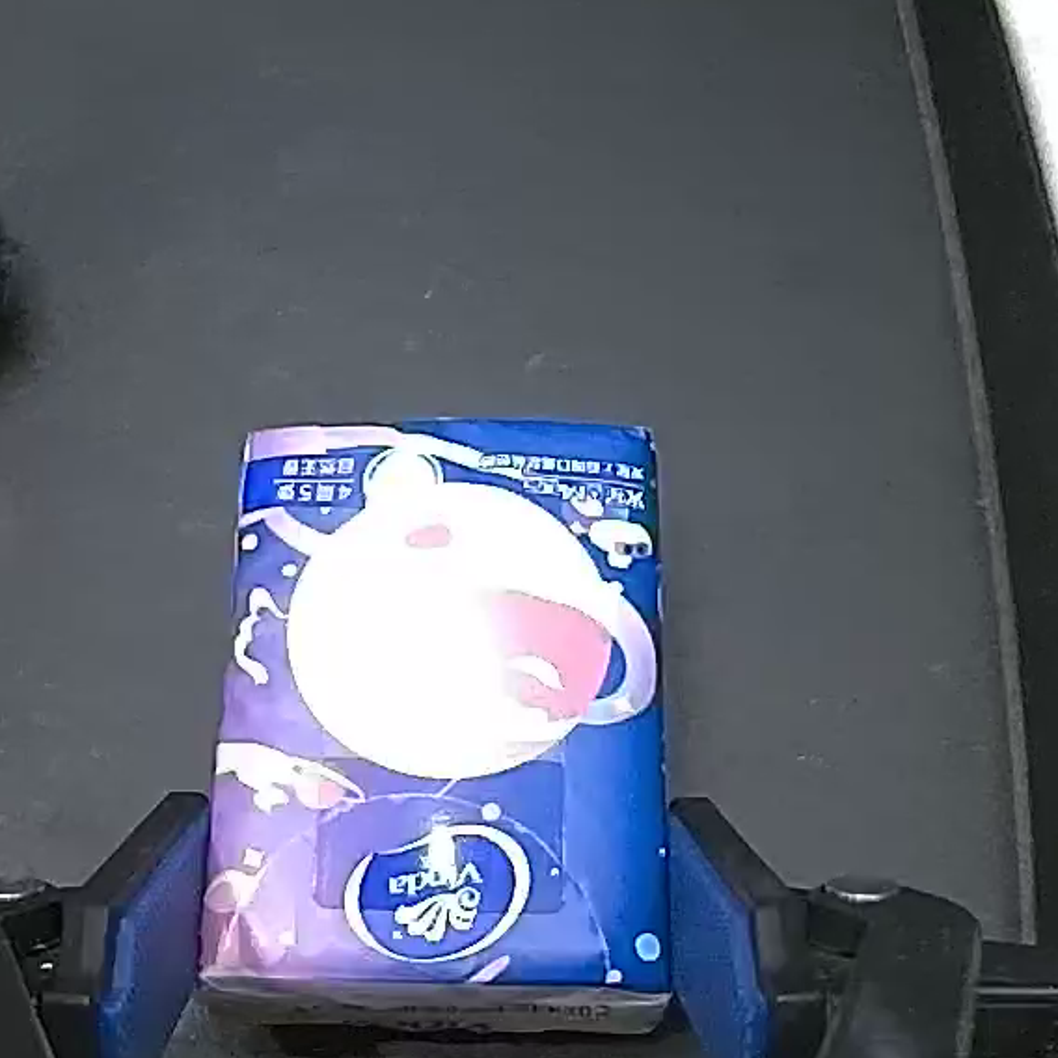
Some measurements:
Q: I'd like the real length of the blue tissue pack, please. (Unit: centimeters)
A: 6.6 cm.
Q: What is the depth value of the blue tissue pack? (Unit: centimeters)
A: 13.7 cm.
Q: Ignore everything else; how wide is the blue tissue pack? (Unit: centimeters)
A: 4.5 cm.
